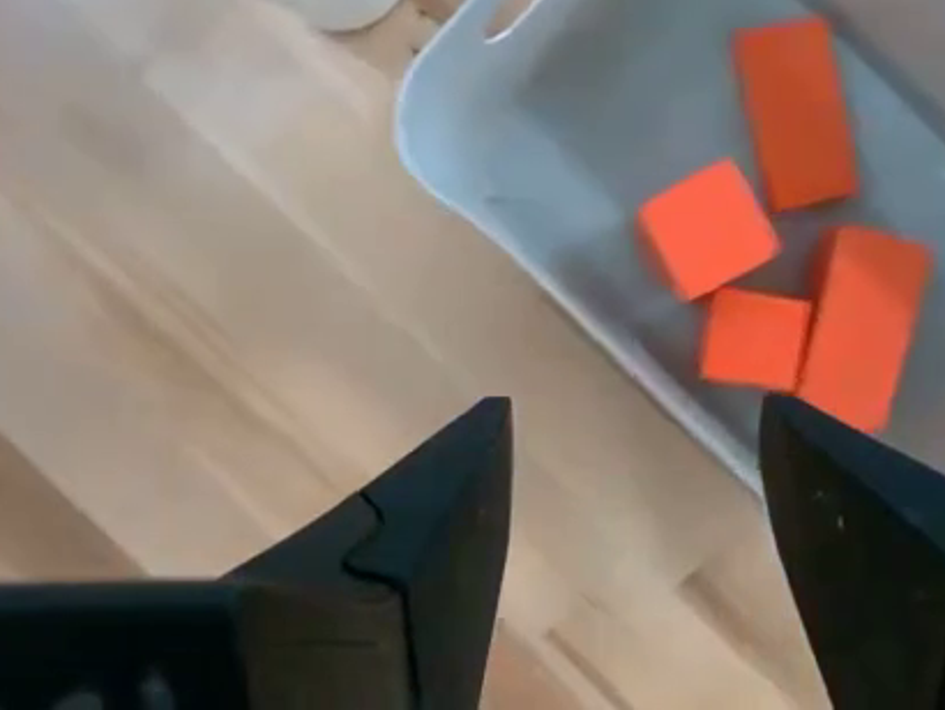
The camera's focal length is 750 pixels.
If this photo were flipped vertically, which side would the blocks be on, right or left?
right
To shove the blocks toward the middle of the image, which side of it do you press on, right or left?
right
